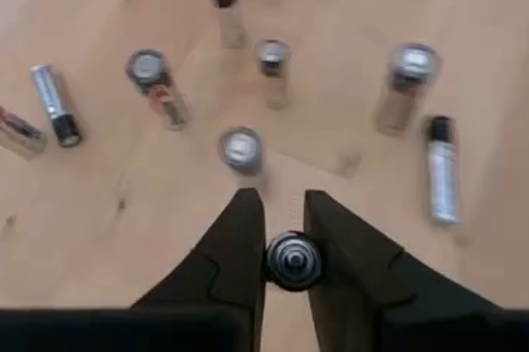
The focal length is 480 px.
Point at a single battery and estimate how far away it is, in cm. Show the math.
Location: (289, 259)
Edges: (294, 231), (294, 290)
Span in the image = 290 - 231 = 59 px
Actual span ≈ 1.0 cm
Depth = focal length · actual span / span in the image = 480 · 1.0 / 59 = 8.1 cm
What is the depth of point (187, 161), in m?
0.208
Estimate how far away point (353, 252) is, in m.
0.076
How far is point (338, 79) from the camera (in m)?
0.213
